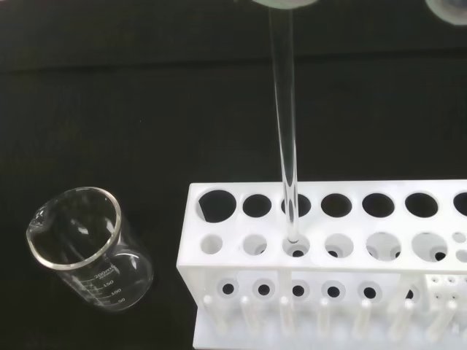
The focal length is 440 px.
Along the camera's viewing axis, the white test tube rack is 29.0 centimetres out.
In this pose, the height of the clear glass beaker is 9.6 centimetres.
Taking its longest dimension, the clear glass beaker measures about 11.2 centimetres.
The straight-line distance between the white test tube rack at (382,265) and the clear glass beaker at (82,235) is 23.6 centimetres.
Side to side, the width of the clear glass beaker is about 6.0 centimetres.
